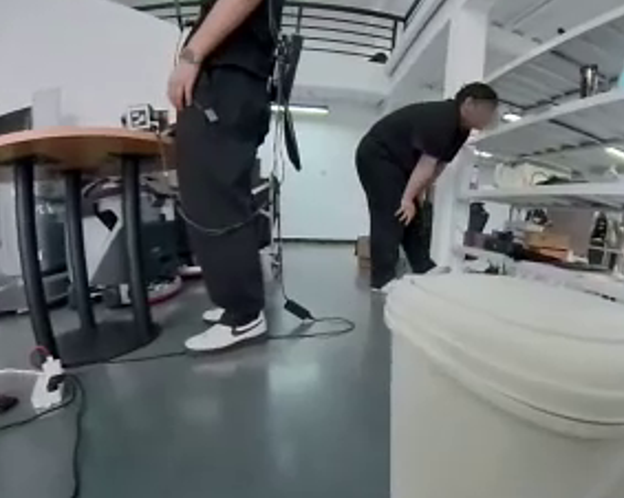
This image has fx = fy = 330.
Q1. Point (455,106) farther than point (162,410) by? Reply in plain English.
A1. The depth of point (455,106) minus the depth of point (162,410) comes out to 1.12 metres.

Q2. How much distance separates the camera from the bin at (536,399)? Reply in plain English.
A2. The camera depth at the bin at (536,399) is 0.13 metres.

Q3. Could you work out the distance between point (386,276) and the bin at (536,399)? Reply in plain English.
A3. The actual distance between point (386,276) and the bin at (536,399) is close to 2.26 metres.

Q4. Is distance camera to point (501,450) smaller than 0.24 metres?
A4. yes

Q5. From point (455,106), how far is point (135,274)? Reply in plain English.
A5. Between point (455,106) and point (135,274), the distance is 1.91 metres.

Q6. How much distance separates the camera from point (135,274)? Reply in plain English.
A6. The distance from the camera to point (135,274) is 1.41 metres.

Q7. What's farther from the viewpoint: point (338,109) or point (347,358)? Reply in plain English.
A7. Given point (338,109) and point (347,358), the farther one from the lens is point (338,109).

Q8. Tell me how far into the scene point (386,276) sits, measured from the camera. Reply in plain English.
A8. From the lens, point (386,276) is about 2.35 metres away.

